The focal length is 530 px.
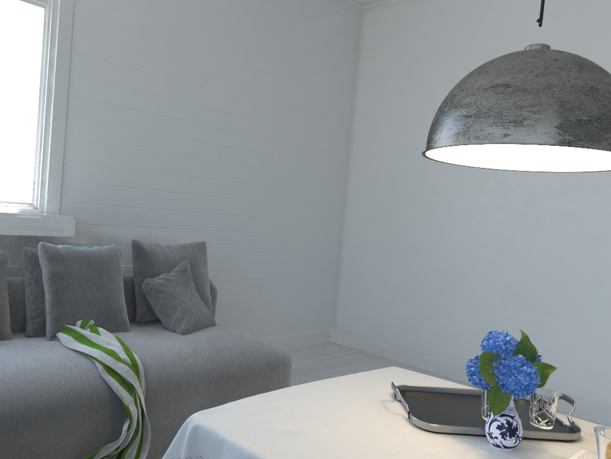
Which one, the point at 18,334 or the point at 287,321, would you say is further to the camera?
the point at 287,321

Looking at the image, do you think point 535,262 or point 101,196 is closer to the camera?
point 101,196

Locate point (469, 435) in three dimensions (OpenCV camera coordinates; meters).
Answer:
(0.53, 0.63, 1.70)

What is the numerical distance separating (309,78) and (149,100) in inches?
71.9

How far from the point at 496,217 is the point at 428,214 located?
0.68 meters

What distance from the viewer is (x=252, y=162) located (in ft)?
16.0

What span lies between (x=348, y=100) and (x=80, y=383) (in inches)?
165

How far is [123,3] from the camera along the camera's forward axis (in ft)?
12.7

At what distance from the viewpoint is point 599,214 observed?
408 cm

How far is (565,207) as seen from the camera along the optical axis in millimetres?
4252

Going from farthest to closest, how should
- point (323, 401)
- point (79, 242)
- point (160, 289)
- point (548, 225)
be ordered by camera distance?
point (548, 225) → point (79, 242) → point (160, 289) → point (323, 401)

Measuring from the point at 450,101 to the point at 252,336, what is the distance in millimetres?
2502

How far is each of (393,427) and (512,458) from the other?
0.36 metres

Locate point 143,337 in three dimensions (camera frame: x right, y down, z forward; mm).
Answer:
(-998, 605, 3260)

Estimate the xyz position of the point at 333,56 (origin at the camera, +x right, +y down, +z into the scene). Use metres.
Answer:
(0.30, -1.91, 5.53)

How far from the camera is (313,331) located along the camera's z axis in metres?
5.69

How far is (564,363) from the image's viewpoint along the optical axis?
13.9 feet

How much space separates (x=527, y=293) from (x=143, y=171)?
10.8 feet

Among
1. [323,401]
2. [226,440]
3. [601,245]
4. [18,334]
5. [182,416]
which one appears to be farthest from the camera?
[601,245]

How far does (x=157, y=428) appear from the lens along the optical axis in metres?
2.80

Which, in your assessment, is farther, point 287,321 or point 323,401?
point 287,321

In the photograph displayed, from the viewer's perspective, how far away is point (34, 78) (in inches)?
140

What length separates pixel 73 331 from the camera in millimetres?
3001
